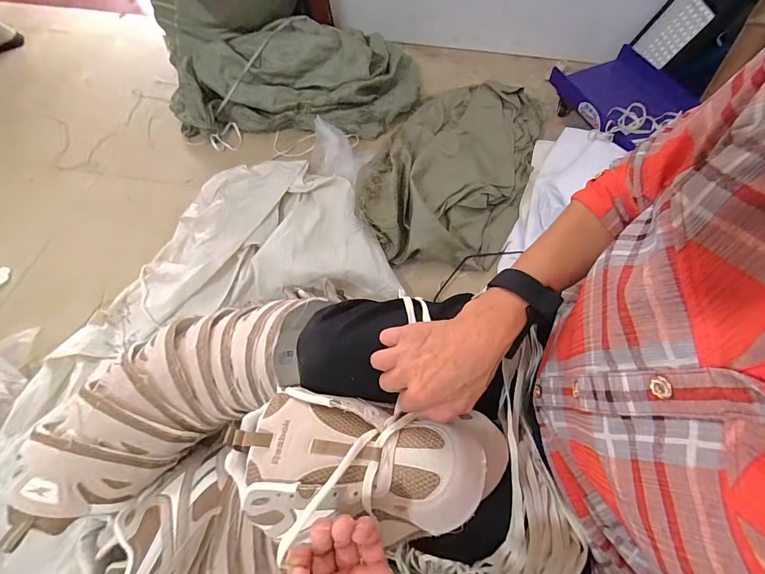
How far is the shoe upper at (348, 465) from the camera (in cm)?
33.1
